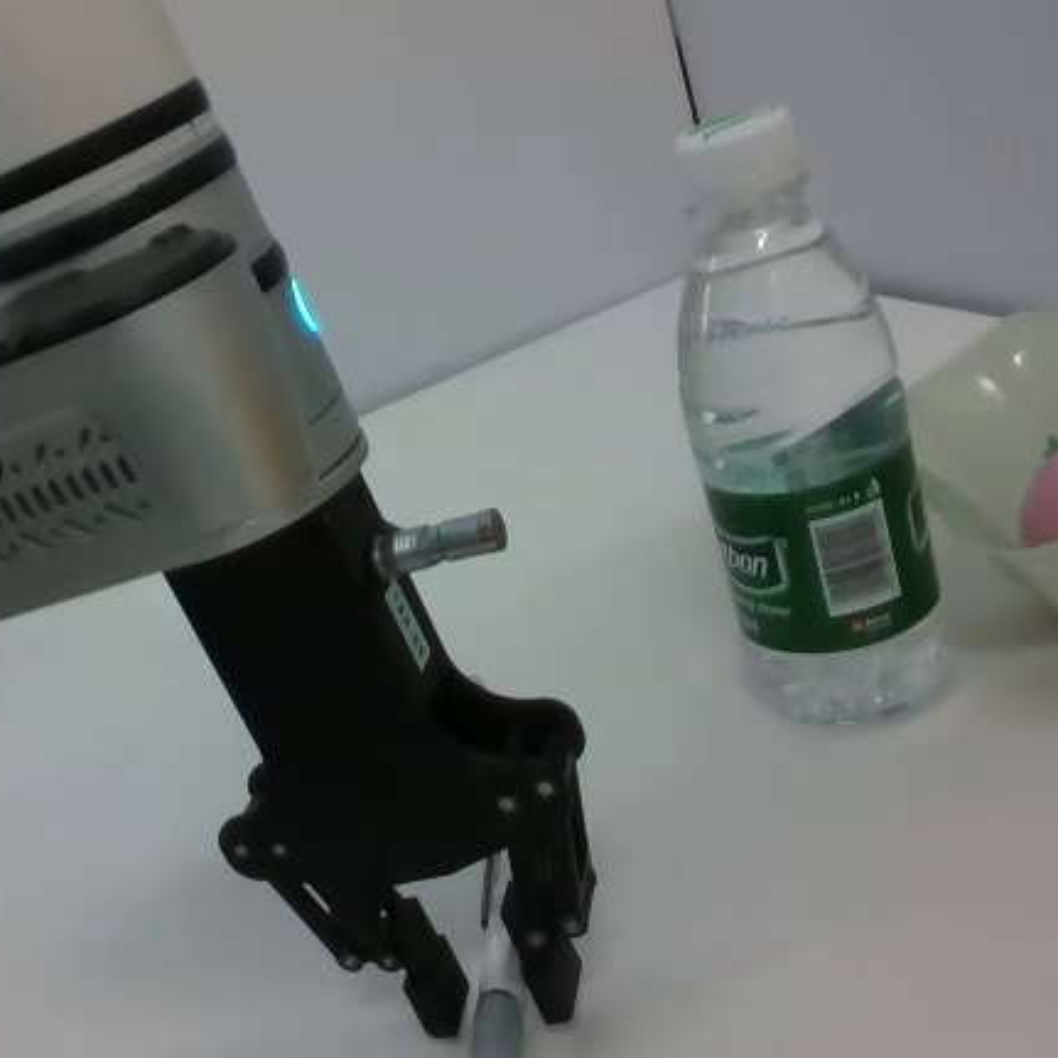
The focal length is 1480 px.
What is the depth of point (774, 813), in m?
0.424
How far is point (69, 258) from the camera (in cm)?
26.9
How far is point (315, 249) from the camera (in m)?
0.852
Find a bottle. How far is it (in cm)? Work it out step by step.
Position in the image: (816, 494)
Endpoints: (737, 118), (857, 720)
Size in the image = √((857 − 737)² + (720 − 118)²) = 614 px
Real size ≈ 17.7 cm
Depth = focal length × real size / size in the image = 1480 × 17.7 / 614 = 42.7 cm
